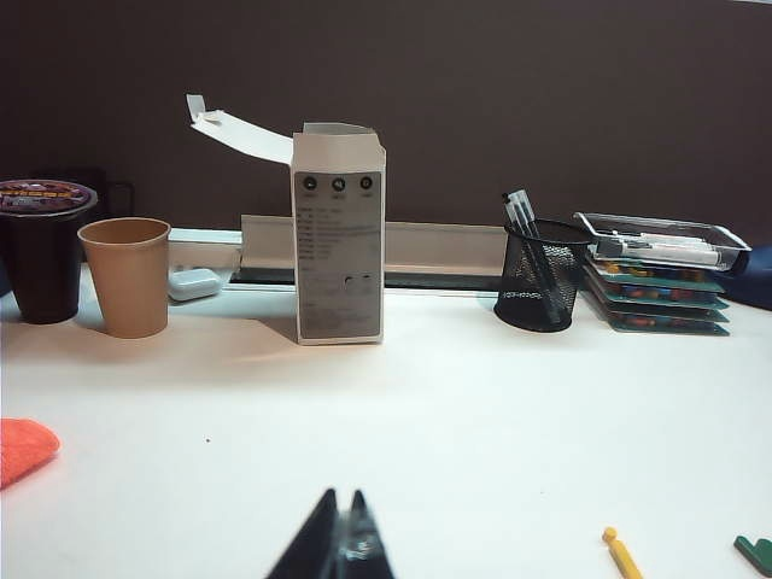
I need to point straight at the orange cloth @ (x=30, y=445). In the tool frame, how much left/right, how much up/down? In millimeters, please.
left: 218, down: 169

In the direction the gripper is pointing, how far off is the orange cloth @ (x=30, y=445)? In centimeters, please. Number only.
18.4

